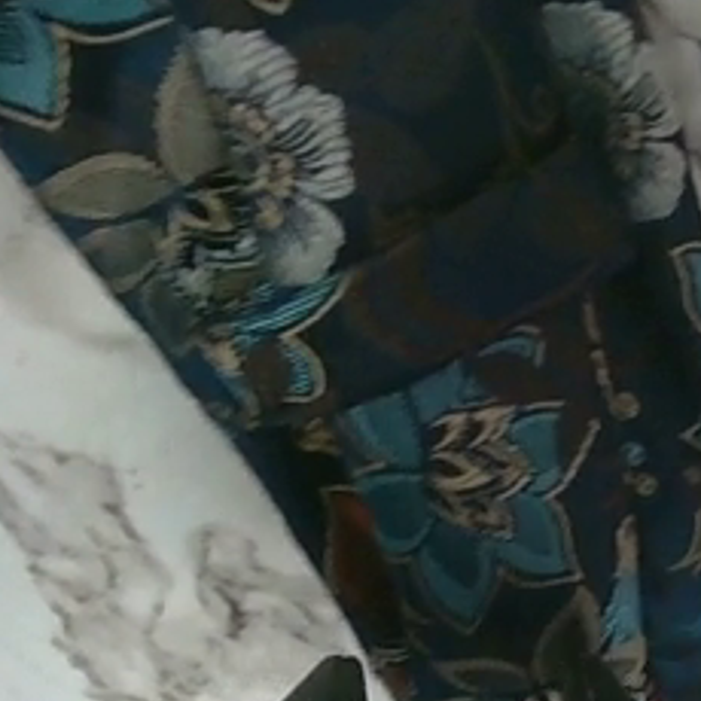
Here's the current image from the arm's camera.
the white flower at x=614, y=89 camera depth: 119 millimeters.
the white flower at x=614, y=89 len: 24 millimeters.
